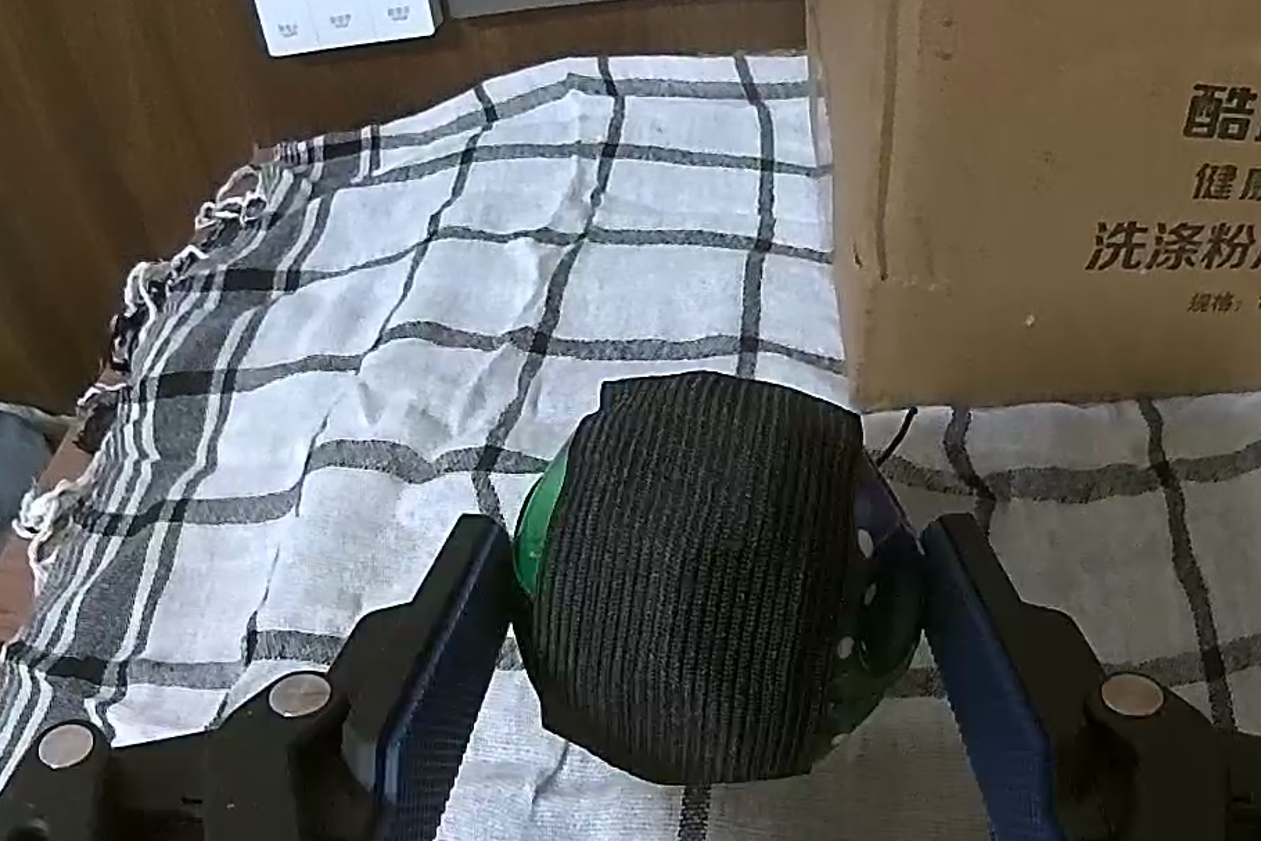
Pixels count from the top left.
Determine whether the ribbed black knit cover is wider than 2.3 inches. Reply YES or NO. NO.
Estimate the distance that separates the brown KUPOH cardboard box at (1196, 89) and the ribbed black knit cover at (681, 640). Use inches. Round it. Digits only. 6
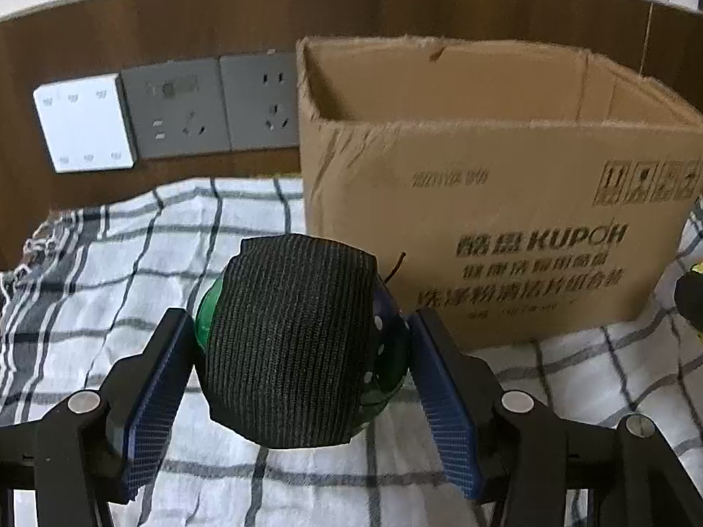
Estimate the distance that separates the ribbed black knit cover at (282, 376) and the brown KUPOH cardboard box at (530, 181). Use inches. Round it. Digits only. 6
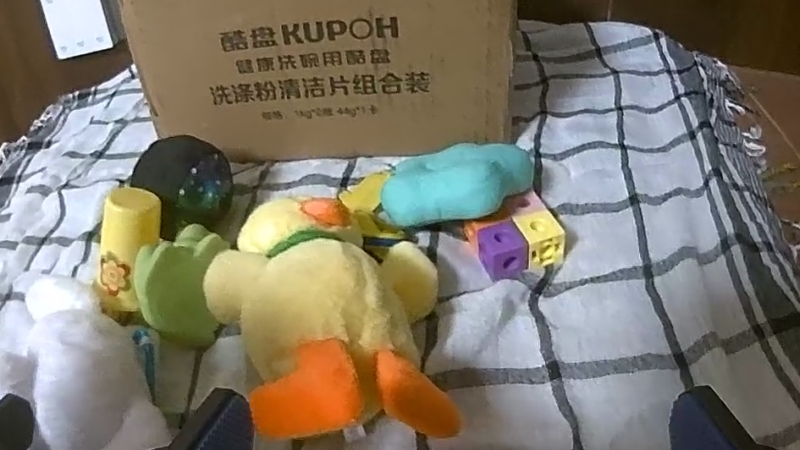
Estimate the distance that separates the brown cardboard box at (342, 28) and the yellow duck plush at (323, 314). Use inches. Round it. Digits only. 6
